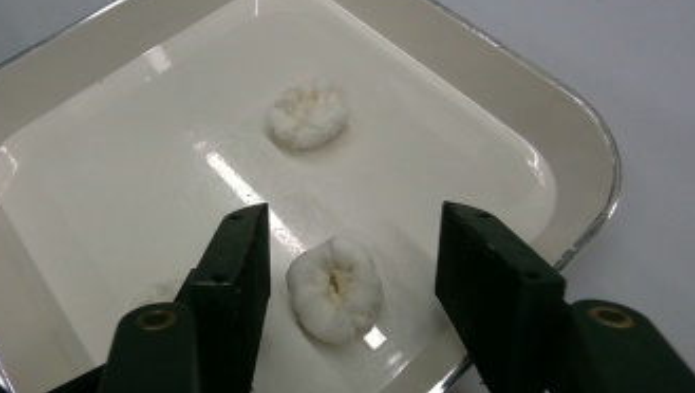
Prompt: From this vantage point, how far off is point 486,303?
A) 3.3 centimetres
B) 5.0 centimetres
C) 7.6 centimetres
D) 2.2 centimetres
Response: C

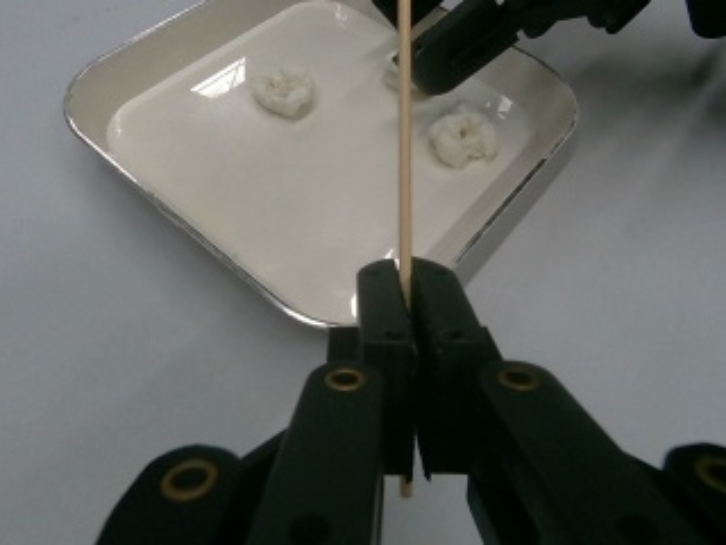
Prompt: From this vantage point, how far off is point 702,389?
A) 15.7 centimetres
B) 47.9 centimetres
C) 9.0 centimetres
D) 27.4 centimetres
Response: A

